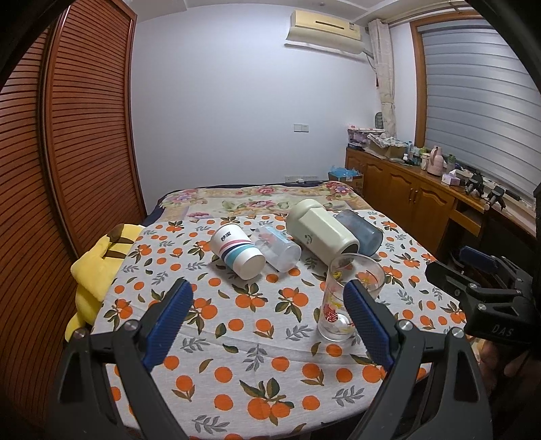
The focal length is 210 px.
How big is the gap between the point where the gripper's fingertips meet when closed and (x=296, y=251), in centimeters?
22.4

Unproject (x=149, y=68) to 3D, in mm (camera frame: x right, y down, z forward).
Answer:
(-1261, -1663, 1459)

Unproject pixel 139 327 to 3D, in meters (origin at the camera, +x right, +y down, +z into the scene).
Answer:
(-0.054, 0.042, 0.066)

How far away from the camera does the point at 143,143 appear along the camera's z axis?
185.4cm

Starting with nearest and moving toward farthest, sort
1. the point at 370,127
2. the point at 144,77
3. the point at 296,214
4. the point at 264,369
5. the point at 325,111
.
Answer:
the point at 264,369, the point at 296,214, the point at 144,77, the point at 325,111, the point at 370,127

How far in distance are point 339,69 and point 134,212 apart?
252.5 centimetres

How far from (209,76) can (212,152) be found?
0.852 meters

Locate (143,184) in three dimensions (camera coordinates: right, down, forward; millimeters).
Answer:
(-1449, -466, 2073)

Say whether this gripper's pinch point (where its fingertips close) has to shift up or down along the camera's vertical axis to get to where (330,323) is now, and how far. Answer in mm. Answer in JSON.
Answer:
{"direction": "down", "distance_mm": 80}

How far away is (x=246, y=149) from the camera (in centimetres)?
214.8

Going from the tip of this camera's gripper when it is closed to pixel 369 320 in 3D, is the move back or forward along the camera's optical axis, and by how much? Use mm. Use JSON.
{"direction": "back", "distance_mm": 51}

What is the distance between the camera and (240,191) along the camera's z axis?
149.1 centimetres

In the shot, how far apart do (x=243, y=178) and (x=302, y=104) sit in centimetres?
107.9

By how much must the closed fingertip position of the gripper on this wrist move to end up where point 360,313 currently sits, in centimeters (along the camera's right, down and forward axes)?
(4.6, 1.0, -4.0)

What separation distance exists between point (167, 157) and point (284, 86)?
4.892ft

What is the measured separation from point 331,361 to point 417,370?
0.668ft

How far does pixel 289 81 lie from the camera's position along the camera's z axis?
1854mm

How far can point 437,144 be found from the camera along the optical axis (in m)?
1.416

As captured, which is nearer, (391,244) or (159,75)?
(391,244)

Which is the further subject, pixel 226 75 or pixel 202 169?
pixel 202 169

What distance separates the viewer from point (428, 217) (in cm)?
123.4

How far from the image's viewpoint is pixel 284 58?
5.619 ft

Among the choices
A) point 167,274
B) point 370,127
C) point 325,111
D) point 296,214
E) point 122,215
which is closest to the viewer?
point 167,274

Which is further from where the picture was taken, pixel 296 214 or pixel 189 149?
pixel 189 149

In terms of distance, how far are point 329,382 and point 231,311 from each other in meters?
0.166

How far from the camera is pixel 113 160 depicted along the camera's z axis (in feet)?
2.769

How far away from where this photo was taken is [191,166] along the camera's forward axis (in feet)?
6.928
